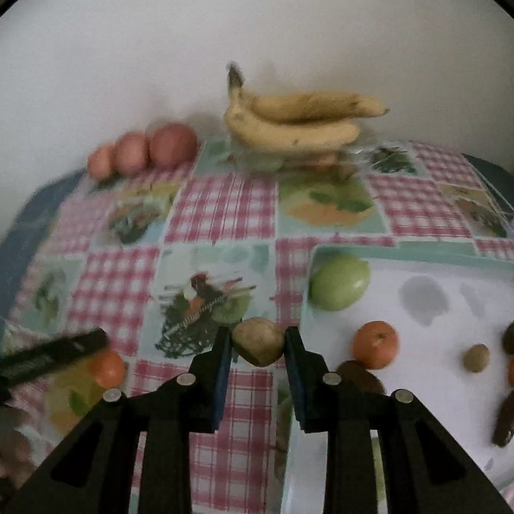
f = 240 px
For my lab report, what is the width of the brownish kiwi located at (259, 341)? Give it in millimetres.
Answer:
I'd say 27 millimeters.
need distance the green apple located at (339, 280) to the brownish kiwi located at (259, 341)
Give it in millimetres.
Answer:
I get 88 millimeters.
